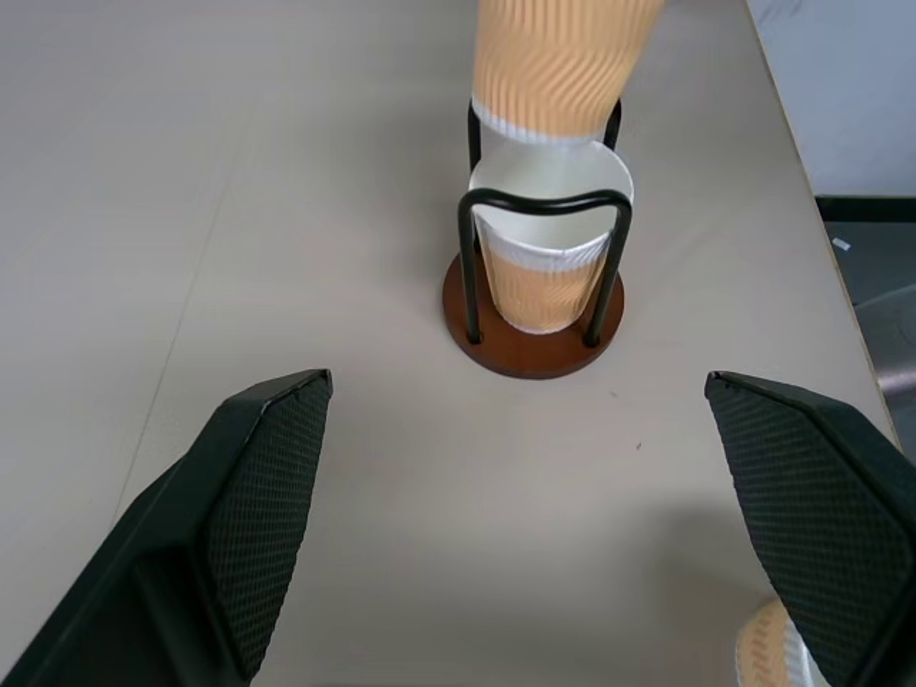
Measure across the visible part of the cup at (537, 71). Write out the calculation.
Physical span ≈ 5.3 cm
Edges: (475, 71), (631, 71)
Apparent span = 631 − 475 = 156 px
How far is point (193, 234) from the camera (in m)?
0.370
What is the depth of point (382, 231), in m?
0.359
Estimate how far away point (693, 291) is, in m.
0.330
